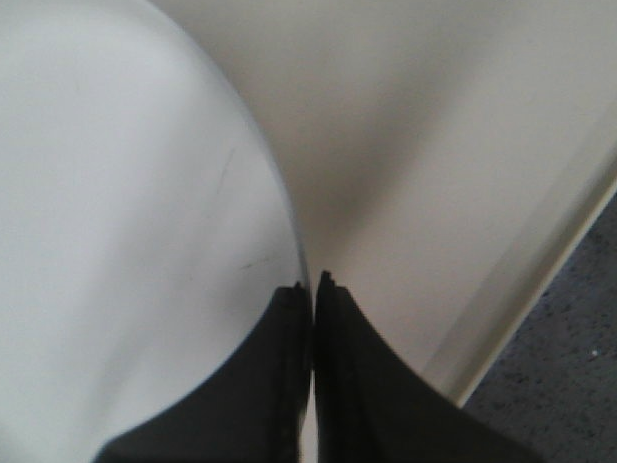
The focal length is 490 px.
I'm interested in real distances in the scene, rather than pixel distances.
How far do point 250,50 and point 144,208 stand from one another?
10.5 centimetres

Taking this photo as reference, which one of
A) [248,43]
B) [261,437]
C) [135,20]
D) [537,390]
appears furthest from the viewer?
[248,43]

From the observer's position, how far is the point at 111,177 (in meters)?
0.155

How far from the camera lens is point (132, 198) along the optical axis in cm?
15.5

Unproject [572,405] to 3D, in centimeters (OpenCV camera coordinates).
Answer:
(10.1, 6.7, 19.2)

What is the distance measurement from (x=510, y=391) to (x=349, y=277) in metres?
0.077

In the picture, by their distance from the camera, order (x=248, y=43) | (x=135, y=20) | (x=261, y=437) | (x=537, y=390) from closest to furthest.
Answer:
(x=261, y=437) < (x=135, y=20) < (x=537, y=390) < (x=248, y=43)

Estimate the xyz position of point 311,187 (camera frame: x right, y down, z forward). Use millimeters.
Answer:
(1, -20, 217)

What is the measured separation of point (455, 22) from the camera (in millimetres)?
205

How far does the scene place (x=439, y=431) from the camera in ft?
0.212

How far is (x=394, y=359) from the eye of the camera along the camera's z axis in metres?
0.087

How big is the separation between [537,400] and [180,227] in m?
0.151

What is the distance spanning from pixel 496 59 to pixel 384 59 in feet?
0.151

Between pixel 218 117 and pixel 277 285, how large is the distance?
0.053m

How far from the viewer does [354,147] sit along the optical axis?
0.699 ft

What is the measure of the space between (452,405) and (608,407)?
0.155m

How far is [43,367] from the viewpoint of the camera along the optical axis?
0.171 m

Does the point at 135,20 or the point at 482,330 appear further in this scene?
the point at 482,330

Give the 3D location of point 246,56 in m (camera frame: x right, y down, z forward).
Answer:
(-0.029, -0.081, 0.224)

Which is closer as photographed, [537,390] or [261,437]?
[261,437]

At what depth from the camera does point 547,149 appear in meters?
0.195

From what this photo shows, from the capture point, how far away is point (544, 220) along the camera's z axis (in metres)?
0.195
